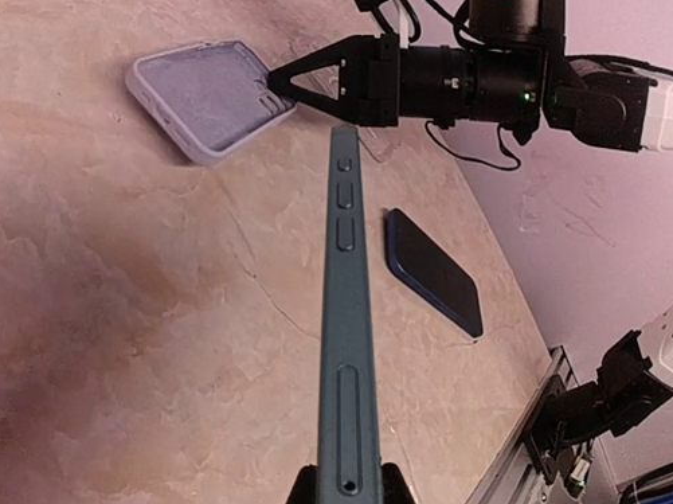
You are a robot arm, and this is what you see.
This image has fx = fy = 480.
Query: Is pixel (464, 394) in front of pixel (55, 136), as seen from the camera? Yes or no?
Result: no
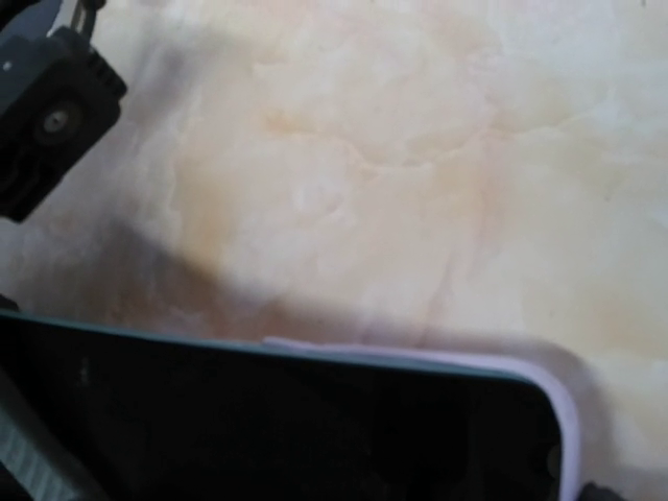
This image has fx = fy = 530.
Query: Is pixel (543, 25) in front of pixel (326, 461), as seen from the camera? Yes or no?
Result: no
